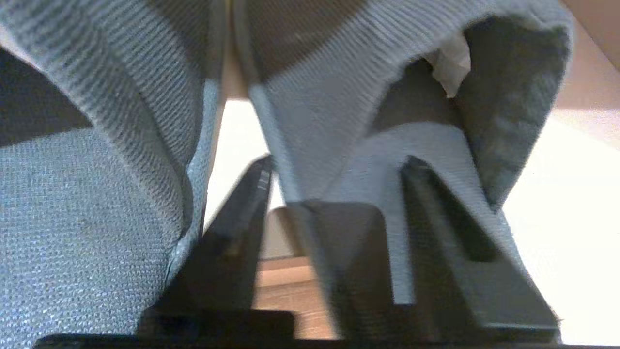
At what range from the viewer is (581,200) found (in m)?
0.182

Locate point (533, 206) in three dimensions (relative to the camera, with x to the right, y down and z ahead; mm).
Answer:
(123, 15, 172)

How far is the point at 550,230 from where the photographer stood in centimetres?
16.8

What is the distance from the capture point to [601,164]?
0.199m

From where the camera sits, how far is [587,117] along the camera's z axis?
21.6 cm

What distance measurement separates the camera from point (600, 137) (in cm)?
21.0

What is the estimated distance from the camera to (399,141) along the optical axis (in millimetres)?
111

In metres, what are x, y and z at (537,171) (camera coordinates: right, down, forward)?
(0.134, -0.005, 0.183)

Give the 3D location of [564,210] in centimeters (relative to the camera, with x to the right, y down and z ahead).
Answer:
(14.4, 1.8, 17.6)

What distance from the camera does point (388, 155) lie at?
108 mm

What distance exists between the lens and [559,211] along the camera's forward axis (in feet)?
0.574

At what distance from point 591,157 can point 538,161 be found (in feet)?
0.149

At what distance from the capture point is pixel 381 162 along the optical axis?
4.17 inches
